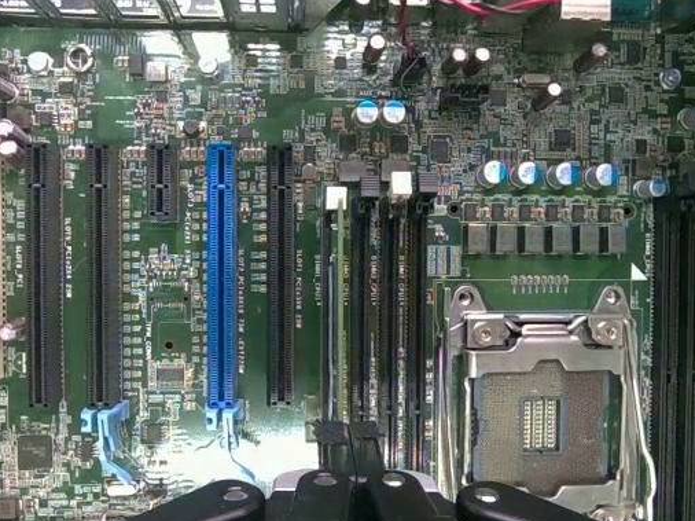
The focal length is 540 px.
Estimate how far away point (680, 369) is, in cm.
20.3
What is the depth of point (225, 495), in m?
0.095
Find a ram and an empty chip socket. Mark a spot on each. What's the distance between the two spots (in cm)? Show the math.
Ram: at (342, 318), depth ≈ 19.4 cm
Empty chip socket: at (544, 414), depth ≈ 19.8 cm
Gap across the image ≈ 8.3 cm
Depth gap = 19.8 - 19.4 = 0.4 cm
Distance = sqrt(gap across the image^2 + depth gap^2) = sqrt(8.3^2 + 0.4^2) = 8.3 cm
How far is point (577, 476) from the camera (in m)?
0.199
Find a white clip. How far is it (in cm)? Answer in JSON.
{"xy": [334, 195], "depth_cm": 17.8}
